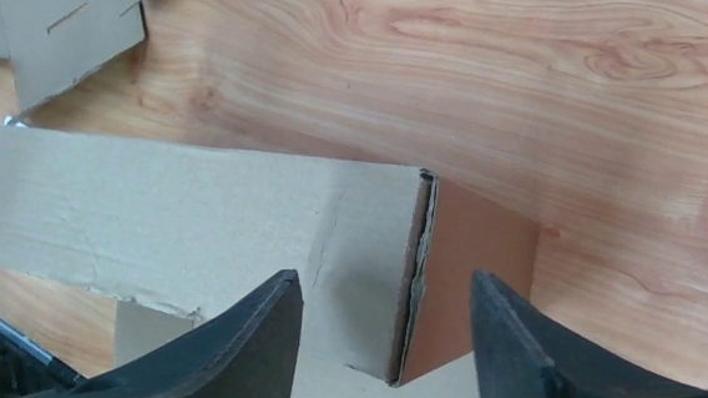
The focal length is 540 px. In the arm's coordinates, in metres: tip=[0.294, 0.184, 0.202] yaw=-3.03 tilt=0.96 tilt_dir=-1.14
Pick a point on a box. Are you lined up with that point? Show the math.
Box: pixel (153, 222)
Where the gripper would land if lowered straight down: (371, 279)
Offset right in the image: about -0.087 m
Offset up in the image: about 0.017 m
Image right, in the arm's axes = (cos(yaw), sin(yaw)) = (cos(-3.03), sin(-3.03)) = (-0.994, -0.111)
Image up, in the arm's axes = (-sin(yaw), cos(yaw)) = (0.111, -0.994)
Move = offset right * image right + offset up * image up = -0.087 * (-0.994, -0.111) + 0.017 * (0.111, -0.994) = (0.088, -0.007) m
Target = tip + move = (0.294, 0.184) + (0.088, -0.007) = (0.382, 0.177) m
Length of the move = sqrt(0.088^2 + (-0.007)^2) = 0.088 m
Lined up (within 0.02 m)? 0.088 >= 0.02, so no
